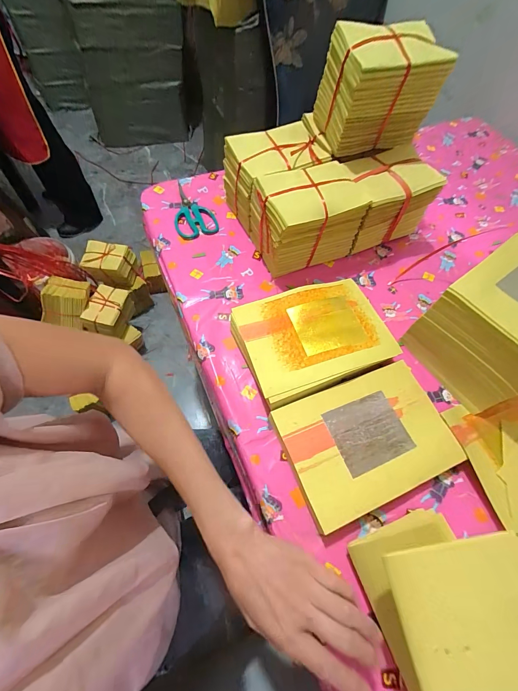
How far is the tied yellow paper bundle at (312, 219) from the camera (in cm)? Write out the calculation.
Edges: (253, 229), (369, 196)
Real size ≈ 21.8 cm
Apparent size = √((369 - 253)² + (229 - 196)²) = 121 px
Focal length ≈ 310 px
Distance from the camera = focal length · real size / apparent size = 310 · 21.8 / 121 = 55.9 cm
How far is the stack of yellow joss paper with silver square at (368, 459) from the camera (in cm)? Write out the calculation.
Edges: (296, 479), (437, 409)
Real size ≈ 22.1 cm
Apparent size = √((437 - 296)² + (479 - 409)²) = 157 px
Distance from the camera = focal length · real size / apparent size = 310 · 22.1 / 157 = 43.6 cm
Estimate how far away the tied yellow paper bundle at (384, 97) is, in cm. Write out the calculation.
Edges: (320, 80), (446, 80)
Real size ≈ 21.5 cm
Apparent size = 446 - 320 = 126 px
Distance from the camera = focal length · real size / apparent size = 310 · 21.5 / 126 = 52.9 cm
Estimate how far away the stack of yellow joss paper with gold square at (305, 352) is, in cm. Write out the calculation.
Edges: (246, 362), (375, 310)
Real size ≈ 22.5 cm
Apparent size = √((375 - 246)² + (362 - 310)²) = 139 px
Distance from the camera = focal length · real size / apparent size = 310 · 22.5 / 139 = 50.2 cm
